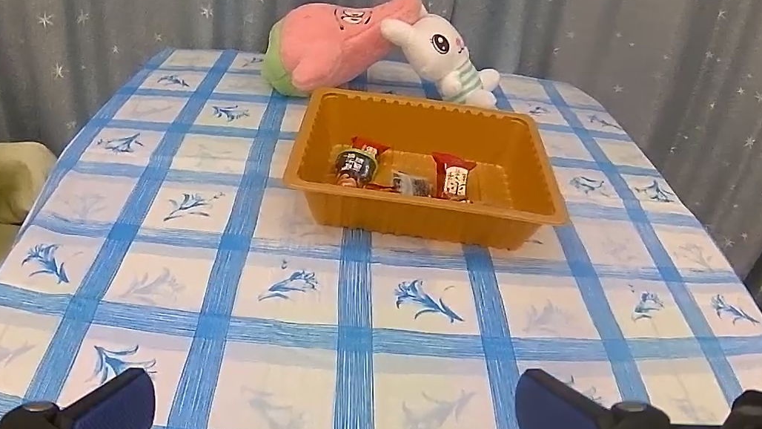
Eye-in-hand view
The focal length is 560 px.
With an aperture of 0.1 metres, is the gripper wide enough for the orange tray at column 513, row 189? no
Versus the white bunny plush, is the pink plush toy further right or further left in the image? left
Direction check: does moving the orange tray at column 513, row 189 to the pink plush toy mean going left or right in the image? left
